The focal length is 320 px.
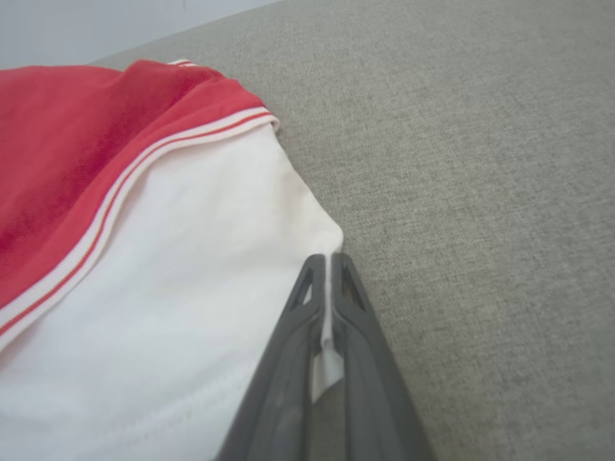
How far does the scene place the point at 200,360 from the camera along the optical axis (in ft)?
0.294

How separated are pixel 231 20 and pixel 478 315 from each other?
0.306 metres

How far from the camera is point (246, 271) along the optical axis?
10.3cm

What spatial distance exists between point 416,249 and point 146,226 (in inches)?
3.74

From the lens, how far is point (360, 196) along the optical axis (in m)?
0.115

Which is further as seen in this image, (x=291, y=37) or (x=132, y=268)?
(x=291, y=37)

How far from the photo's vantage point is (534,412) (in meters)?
0.066

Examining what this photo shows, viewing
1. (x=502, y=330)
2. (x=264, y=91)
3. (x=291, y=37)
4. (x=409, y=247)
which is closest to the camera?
(x=502, y=330)

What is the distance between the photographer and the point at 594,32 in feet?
0.468

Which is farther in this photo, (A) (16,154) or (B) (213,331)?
(A) (16,154)

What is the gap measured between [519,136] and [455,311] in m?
0.076

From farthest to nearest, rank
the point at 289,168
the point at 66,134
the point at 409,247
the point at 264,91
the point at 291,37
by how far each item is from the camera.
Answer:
the point at 291,37 > the point at 264,91 > the point at 66,134 > the point at 289,168 > the point at 409,247

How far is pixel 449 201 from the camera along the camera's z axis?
10.4cm

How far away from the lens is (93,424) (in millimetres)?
86

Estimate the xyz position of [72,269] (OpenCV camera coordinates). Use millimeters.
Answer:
(-84, 14, 117)

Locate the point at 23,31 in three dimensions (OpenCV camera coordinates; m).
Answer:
(-0.417, -0.293, 0.492)

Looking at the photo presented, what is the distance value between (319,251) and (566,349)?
2.94 inches

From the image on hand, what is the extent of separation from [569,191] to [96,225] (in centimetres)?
16.8

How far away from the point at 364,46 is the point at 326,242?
13.6 centimetres

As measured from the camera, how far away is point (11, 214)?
0.130m

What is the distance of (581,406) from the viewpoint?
6.4 cm

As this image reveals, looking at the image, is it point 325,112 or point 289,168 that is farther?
point 325,112

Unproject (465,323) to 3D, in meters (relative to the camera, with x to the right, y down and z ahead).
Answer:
(0.044, 0.026, 0.081)
